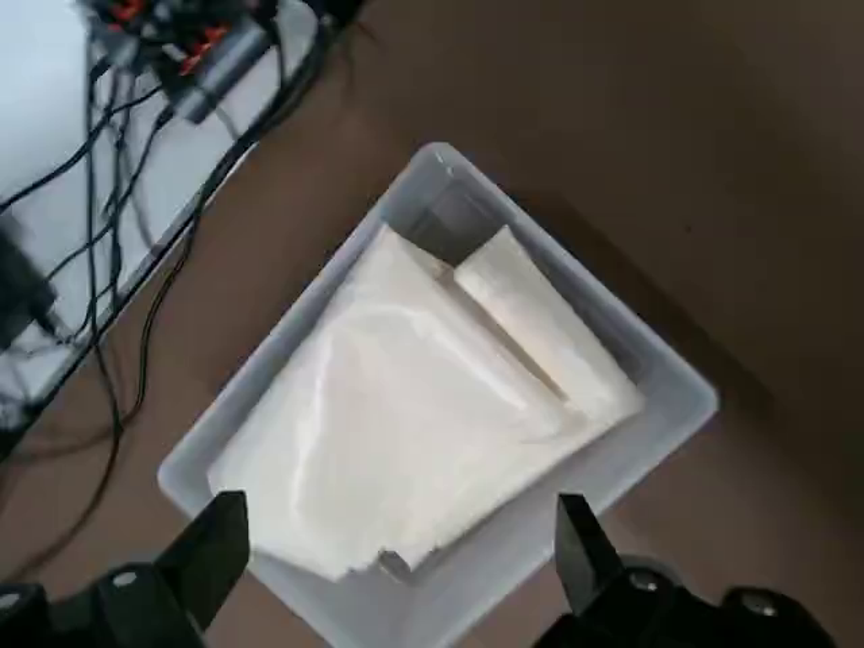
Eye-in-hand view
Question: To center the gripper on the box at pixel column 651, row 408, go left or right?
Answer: Should be right.

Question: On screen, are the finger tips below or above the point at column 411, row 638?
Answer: In the image, the finger tips are above the point at column 411, row 638.

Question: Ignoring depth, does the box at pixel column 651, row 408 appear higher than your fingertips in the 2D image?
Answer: Yes.

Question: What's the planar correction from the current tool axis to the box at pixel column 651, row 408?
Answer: You'd move 16.1 centimetres right and 3.3 centimetres down.

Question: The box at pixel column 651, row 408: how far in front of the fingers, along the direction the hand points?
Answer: 22.2 centimetres from the fingertips.

